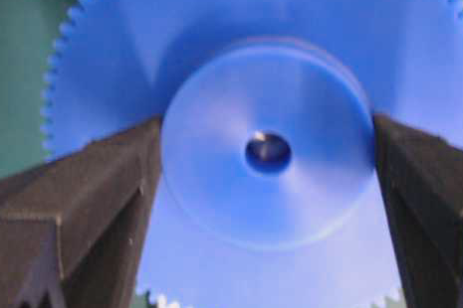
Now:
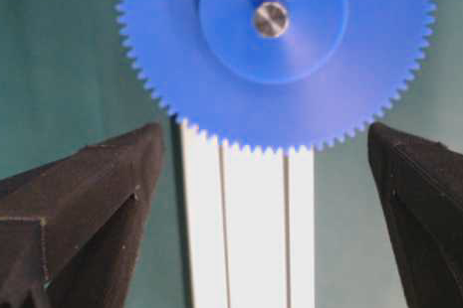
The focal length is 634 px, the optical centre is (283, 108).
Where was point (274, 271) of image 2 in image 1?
out of view
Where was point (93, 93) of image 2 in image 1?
hidden
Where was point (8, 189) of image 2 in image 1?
on the gripper
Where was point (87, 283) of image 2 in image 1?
on the gripper
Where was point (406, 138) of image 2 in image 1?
on the gripper
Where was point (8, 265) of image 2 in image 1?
on the gripper
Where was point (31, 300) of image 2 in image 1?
on the gripper
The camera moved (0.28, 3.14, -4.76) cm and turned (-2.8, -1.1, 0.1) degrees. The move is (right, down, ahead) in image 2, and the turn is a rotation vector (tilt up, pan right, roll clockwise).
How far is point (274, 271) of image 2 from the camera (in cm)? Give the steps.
Match in image 1: out of view, so can't triangulate
Estimated depth ≈ 32.7 cm
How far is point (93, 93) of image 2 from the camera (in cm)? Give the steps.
Match in image 1: hidden, so can't triangulate
Estimated depth ≈ 31.4 cm
